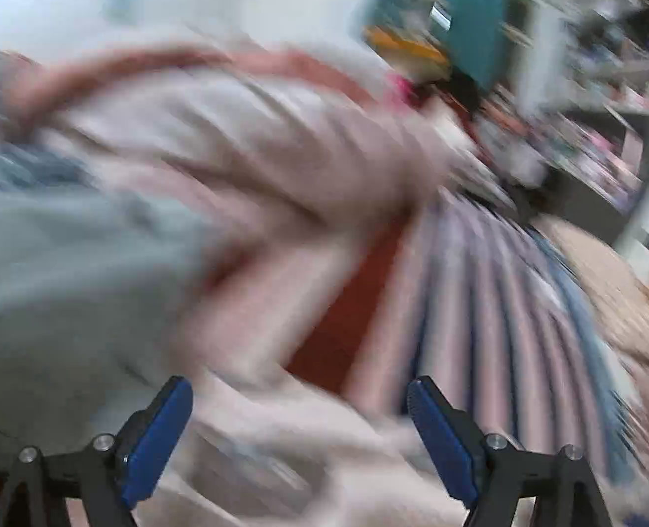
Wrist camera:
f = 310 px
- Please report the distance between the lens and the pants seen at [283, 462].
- 17 cm
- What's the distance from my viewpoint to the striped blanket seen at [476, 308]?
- 41 cm
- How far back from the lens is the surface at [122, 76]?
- 26 cm
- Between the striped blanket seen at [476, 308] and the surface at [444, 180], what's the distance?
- 36 cm
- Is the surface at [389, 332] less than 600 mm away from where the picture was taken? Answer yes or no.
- Yes
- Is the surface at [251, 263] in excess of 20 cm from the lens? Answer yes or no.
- Yes
